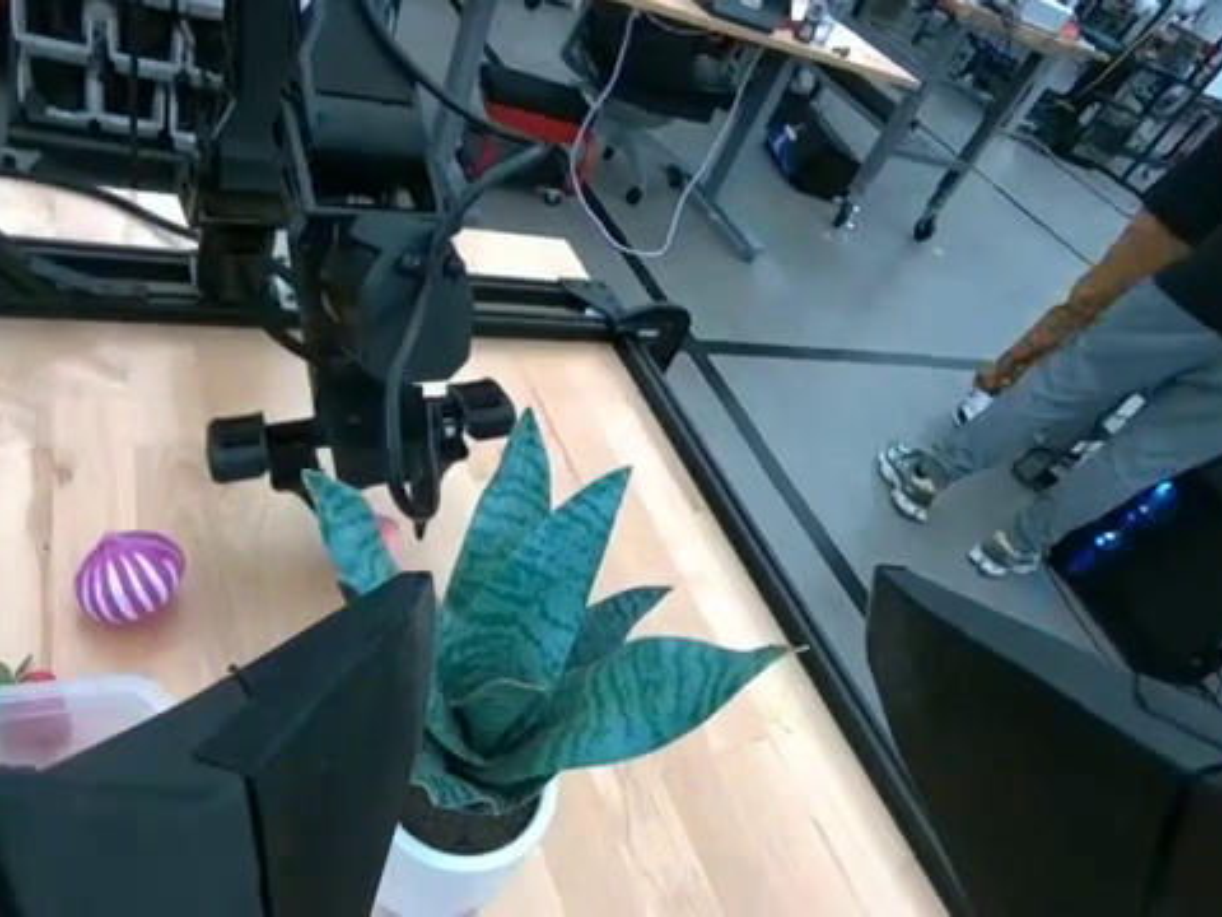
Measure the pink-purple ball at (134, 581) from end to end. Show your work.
Actual size ≈ 4.9 cm
Edges: (97, 544), (160, 607)
Size in pixels = sqrt((160 - 97)^2 + (607 - 544)^2) = 89 px
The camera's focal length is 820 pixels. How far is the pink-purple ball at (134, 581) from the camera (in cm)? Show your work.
Distance from the camera = focal length * actual size / size in pixels = 820 * 4.9 / 89 = 45.1 cm
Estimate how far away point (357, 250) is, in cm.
39.2
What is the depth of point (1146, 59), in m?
4.63
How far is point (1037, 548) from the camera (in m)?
2.24
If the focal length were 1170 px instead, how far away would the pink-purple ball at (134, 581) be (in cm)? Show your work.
Distance from the camera = focal length * actual size / size in pixels = 1170 * 4.9 / 89 = 64.4 cm
